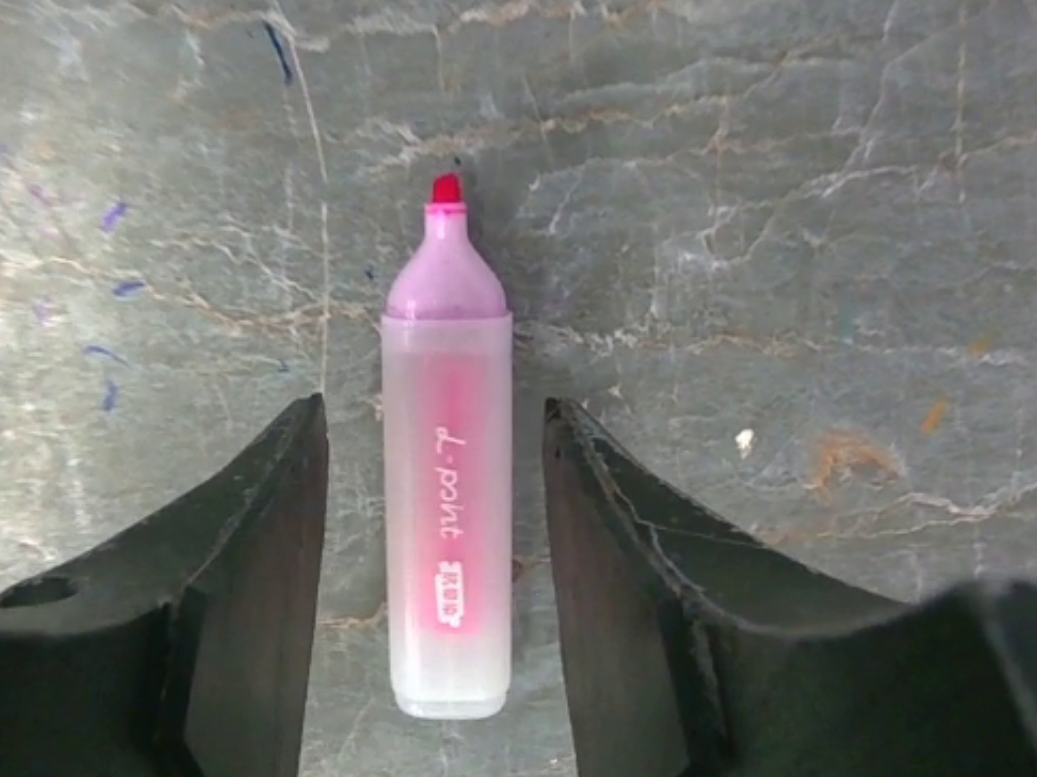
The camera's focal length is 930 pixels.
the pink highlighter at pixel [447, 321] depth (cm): 16.2
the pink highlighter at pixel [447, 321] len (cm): 10.2
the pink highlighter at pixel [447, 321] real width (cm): 2.3
